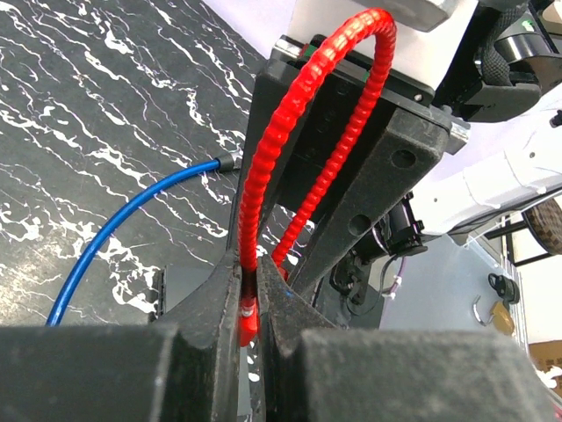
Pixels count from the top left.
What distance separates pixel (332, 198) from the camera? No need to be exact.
172 mm, roughly.

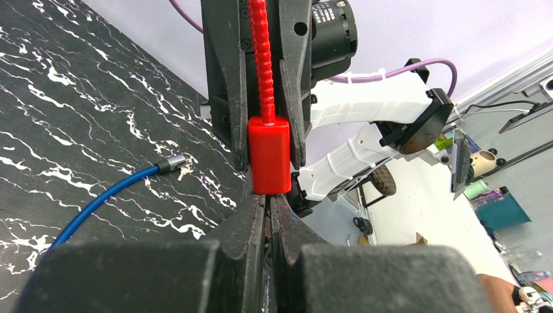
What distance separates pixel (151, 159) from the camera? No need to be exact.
528 mm, roughly.

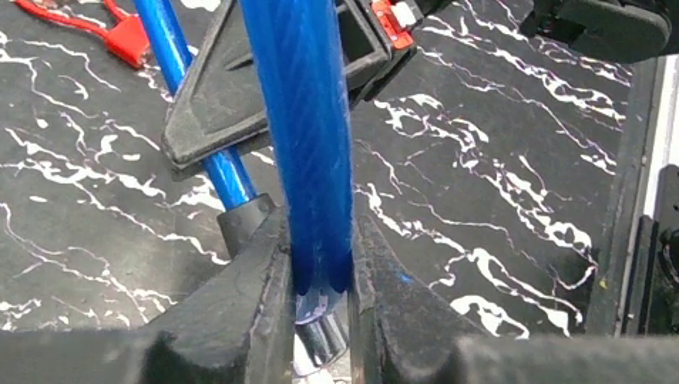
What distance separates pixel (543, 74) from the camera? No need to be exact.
614 mm, roughly.

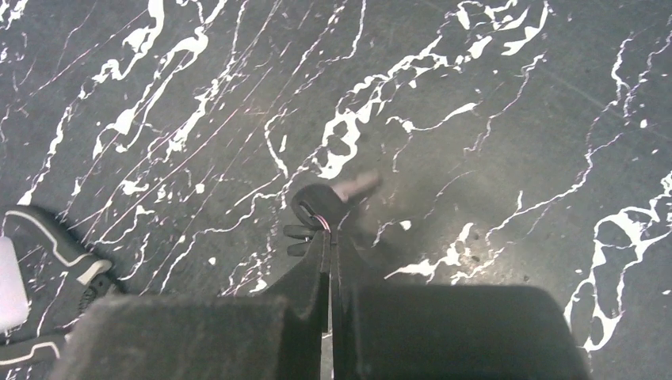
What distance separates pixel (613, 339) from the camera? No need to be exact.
173 mm, roughly.

